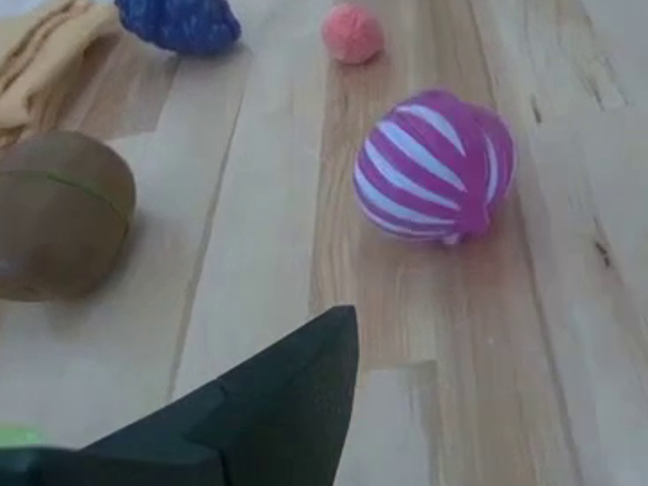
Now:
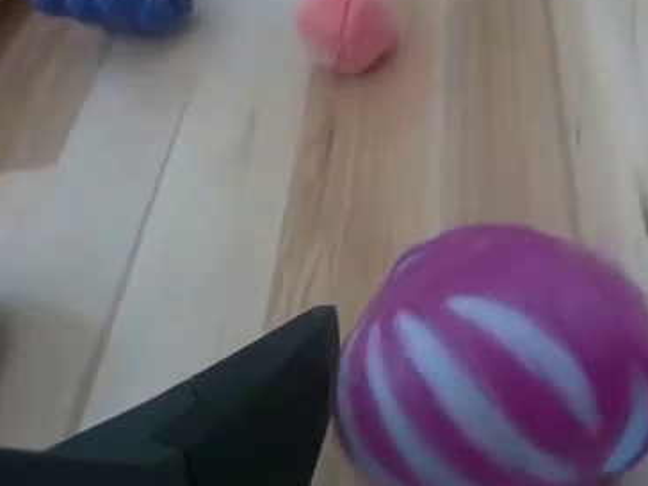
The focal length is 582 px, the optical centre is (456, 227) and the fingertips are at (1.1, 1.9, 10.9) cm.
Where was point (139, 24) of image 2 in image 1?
[208, 44]
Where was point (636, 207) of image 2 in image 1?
[530, 110]
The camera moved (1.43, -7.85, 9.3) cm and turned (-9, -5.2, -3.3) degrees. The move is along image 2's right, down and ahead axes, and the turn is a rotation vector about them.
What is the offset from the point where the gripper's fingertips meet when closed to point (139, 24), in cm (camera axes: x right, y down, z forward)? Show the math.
Match in image 1: (208, 44)
Lens distortion: small
With the camera's turn undone = (208, 44) rotated by (9, 5.2, 3.3) degrees = (268, -68)
Disparity in x = 268 − 139 = 129 px
Pixels from centre = 268 − 456 = -188 px
Depth = (focal length × move right − pixels from centre × move ahead) / disparity = (582 × 1.43 − (-188) × 9.3) / 129 = (832.26 − (-1748.4)) / 129 = 2580.66 / 129 = 20.0 cm
Right of the camera ≈ -11.0 cm
Down from the camera ≈ -7.1 cm
From the fingertips = (right, down, depth) − fingertips = (-11.0, -7.1, 20.0) − (1.1, 1.9, 10.9) = (-12.1, -9.0, 9.1) cm
Would closing now pinch that exact spot? no
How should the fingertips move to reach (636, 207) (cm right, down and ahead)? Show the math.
Match in image 1: (530, 110)
Lens distortion: small
With the camera's turn undone = (530, 110) rotated by (9, 5.2, 3.3) degrees = (599, 14)
Disparity in y = 14 − 207 = -193 px
Pixels from centre = 14 − 227 = -213 px
Depth = (focal length × move down − pixels from centre × move ahead) / disparity = (582 × (-7.85) − (-213) × 9.3) / (-193) = (-4568.7 − (-1980.9)) / (-193) = -2587.8 / (-193) = 13.4 cm
Right of the camera = (x − centre x) × depth / focal length = (636 − 456) × 13.4 / 582 = 4.1 cm
Down from the camera = (y − centre y) × depth / focal length = (207 − 227) × 13.4 / 582 = -0.5 cm
From the fingertips = (right, down, depth) − fingertips = (4.1, -0.5, 13.4) − (1.1, 1.9, 10.9) = (3.0, -2.4, 2.5) cm
Would closing now pinch that exact spot? no
